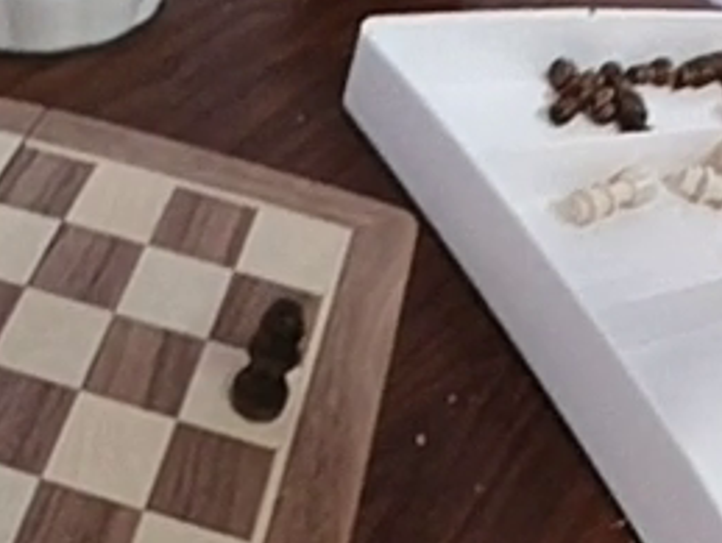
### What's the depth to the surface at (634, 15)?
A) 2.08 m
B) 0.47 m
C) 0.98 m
B

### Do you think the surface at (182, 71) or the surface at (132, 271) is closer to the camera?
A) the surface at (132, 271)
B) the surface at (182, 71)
A

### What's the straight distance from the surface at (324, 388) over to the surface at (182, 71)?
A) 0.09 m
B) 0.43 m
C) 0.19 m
C

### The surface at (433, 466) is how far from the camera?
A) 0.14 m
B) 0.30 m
B

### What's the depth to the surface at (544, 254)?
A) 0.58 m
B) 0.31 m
B

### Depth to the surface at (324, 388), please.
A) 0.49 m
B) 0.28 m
B

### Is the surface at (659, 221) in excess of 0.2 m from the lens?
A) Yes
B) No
A

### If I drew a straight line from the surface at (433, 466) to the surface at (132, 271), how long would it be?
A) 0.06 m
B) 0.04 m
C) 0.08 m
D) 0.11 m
D

